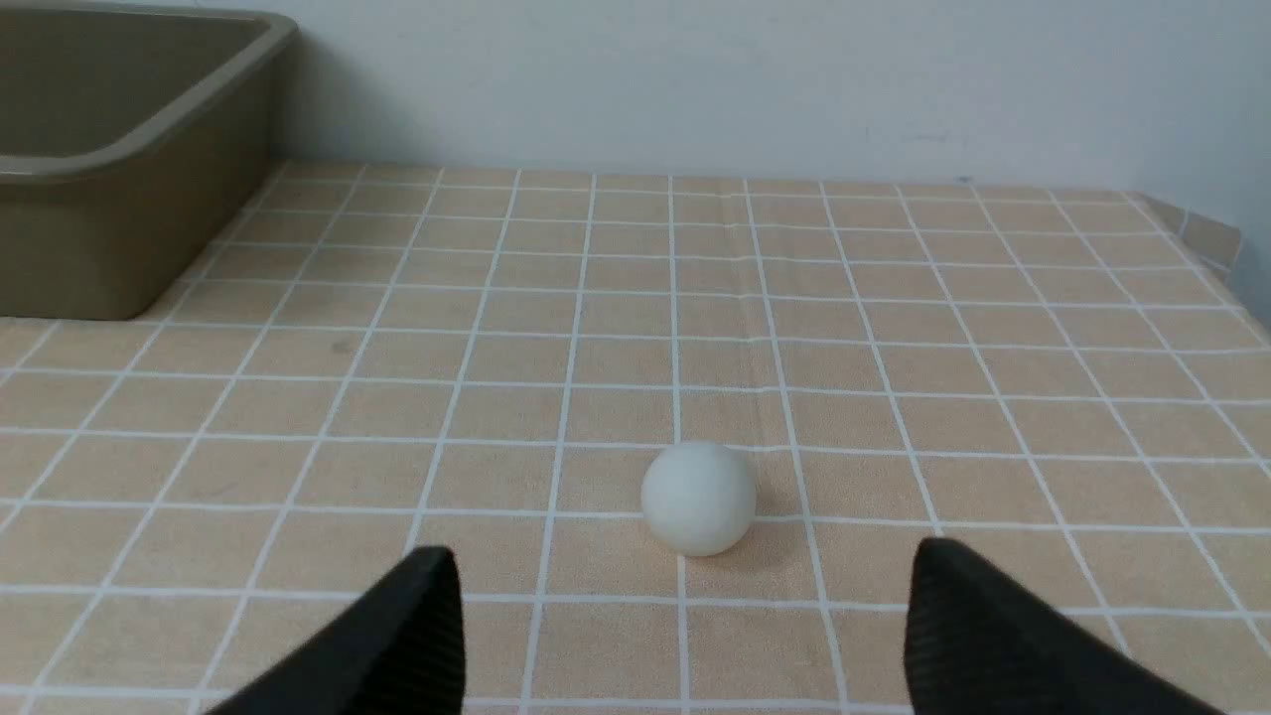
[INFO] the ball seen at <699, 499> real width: 4.0 cm
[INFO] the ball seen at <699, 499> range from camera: 29.7 cm
